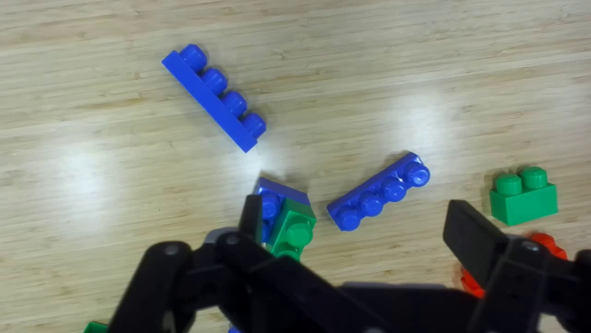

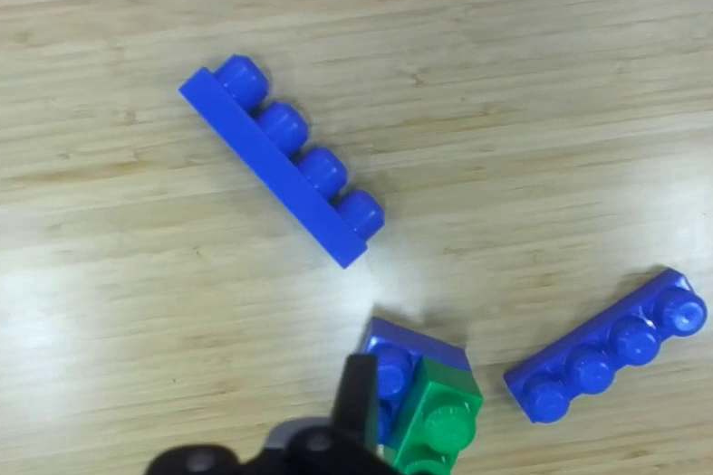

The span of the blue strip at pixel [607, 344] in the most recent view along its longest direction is 0.122 meters.
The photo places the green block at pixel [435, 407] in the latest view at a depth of 0.344 meters.
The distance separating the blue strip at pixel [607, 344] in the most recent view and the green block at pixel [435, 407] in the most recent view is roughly 0.123 meters.
